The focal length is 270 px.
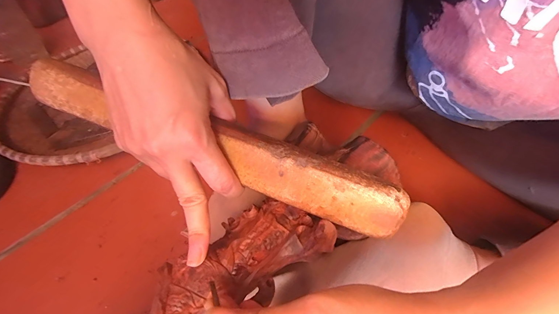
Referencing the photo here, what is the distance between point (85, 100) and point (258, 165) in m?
0.148

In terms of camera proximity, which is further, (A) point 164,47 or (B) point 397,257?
(B) point 397,257

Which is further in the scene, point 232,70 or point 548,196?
point 548,196

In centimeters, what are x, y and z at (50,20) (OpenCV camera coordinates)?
(-54.5, -32.4, 63.7)

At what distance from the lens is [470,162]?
1.120 feet

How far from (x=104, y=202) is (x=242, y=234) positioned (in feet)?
0.815

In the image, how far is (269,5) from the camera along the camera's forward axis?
0.507 feet

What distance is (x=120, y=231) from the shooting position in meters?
0.328

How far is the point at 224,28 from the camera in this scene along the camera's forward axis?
185 mm

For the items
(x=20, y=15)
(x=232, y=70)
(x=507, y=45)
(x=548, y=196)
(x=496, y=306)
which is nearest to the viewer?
(x=496, y=306)

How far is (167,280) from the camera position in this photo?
0.610ft

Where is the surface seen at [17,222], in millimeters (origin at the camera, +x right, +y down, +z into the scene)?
(-331, 83, 338)

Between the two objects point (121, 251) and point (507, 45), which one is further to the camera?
point (121, 251)

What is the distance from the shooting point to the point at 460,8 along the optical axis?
6.30 inches

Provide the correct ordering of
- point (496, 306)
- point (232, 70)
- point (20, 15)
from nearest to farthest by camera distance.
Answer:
point (496, 306) → point (232, 70) → point (20, 15)

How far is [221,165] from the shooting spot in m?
0.188

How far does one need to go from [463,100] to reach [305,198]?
0.144 m

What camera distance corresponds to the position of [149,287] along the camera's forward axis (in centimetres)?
28.6

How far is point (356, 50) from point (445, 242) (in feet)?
0.623

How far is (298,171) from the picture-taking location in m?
0.195

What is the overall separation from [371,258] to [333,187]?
84 millimetres

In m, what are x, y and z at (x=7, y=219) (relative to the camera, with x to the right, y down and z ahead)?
(-0.346, 0.080, 0.341)

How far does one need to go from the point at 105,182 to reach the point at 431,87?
15.86 inches
